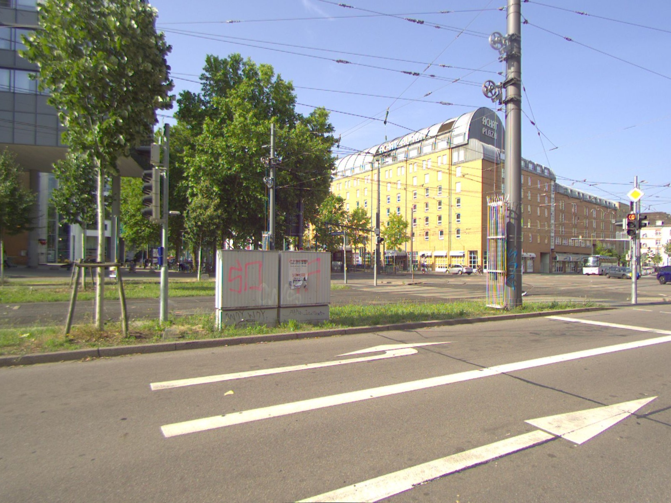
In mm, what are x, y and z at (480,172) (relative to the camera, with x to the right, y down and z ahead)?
(25432, -13280, 72591)

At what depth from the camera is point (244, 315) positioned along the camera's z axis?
7.85m

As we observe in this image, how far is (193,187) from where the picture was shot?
34.8m

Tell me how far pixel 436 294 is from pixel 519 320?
8770 mm

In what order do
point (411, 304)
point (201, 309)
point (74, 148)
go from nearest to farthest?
point (74, 148)
point (201, 309)
point (411, 304)

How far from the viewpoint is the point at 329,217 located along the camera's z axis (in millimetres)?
60780

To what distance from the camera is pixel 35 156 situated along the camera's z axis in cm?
3714

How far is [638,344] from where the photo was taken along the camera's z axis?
7.16 meters

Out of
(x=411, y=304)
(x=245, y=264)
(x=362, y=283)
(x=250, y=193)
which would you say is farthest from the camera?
(x=250, y=193)

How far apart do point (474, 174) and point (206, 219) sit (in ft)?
182

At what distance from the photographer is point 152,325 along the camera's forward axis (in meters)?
7.89

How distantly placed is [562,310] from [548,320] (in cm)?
226

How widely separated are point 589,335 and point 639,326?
220 centimetres

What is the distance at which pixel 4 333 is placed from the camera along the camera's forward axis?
724cm

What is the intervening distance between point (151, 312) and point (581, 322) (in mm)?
10729

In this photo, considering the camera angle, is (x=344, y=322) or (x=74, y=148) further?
(x=344, y=322)

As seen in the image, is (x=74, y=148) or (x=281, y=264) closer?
(x=74, y=148)

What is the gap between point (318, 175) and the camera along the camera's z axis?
42.3 m

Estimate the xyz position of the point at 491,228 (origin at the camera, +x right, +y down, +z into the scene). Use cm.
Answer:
(433, -61, 1150)

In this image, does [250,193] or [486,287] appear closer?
[486,287]

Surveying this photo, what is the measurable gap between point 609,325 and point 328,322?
20.6ft

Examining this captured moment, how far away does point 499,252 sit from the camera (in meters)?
11.3

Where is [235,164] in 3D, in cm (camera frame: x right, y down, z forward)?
(-816, -686, 3371)
